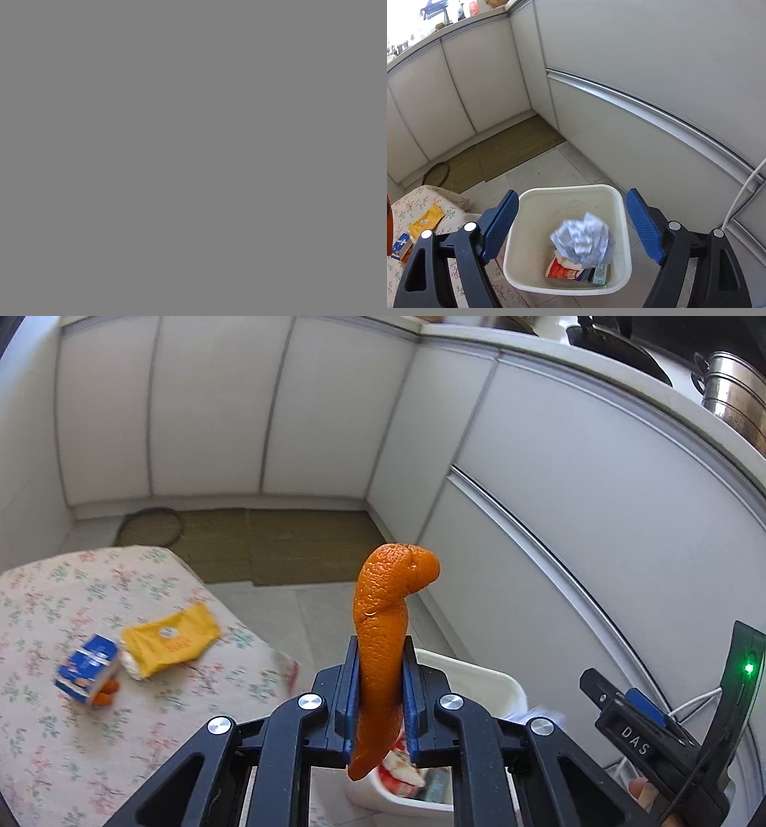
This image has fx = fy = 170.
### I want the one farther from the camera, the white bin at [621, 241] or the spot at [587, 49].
spot at [587, 49]

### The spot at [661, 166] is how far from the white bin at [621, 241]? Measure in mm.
181

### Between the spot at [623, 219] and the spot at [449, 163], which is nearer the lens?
spot at [623, 219]

